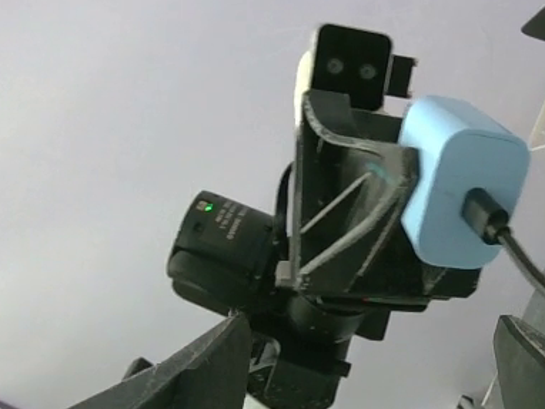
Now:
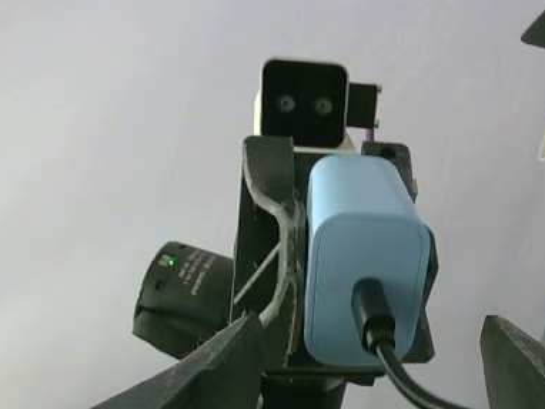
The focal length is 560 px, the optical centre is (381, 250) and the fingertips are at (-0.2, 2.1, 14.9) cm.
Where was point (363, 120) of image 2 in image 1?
[399, 90]
